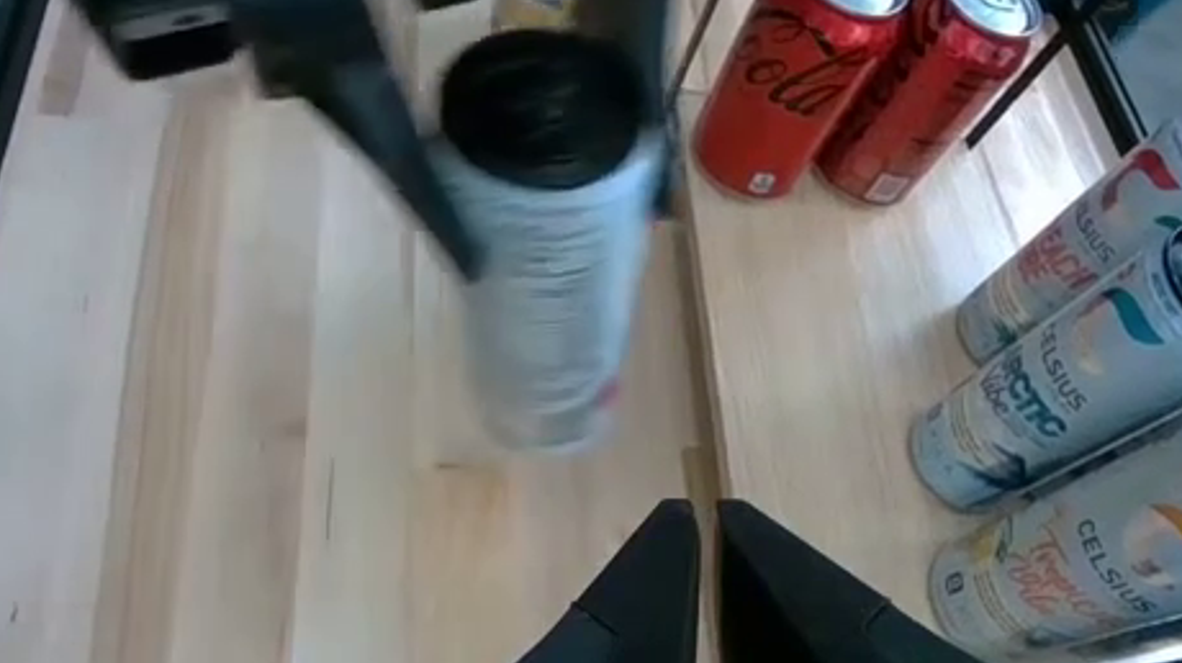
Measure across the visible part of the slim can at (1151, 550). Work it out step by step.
Actual size ≈ 5.6 cm
Opposite edges: (1127, 457), (1170, 619)
Apparent size = √((1170 − 1127)² + (619 − 457)²) = 168 px
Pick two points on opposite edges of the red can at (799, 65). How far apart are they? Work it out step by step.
Actual size ≈ 5.8 cm
Opposite edges: (742, 36), (854, 93)
Apparent size = √((854 − 742)² + (93 − 36)²) = 126 px
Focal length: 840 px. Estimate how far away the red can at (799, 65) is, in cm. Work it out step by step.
Distance = focal length × actual size / apparent size = 840 × 5.8 / 126 = 38.7 cm
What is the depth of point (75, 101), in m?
0.412
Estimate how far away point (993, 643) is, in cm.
34.7
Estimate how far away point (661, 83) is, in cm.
22.2
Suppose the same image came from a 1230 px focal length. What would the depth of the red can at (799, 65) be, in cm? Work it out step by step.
Distance = focal length × actual size / apparent size = 1230 × 5.8 / 126 = 56.6 cm
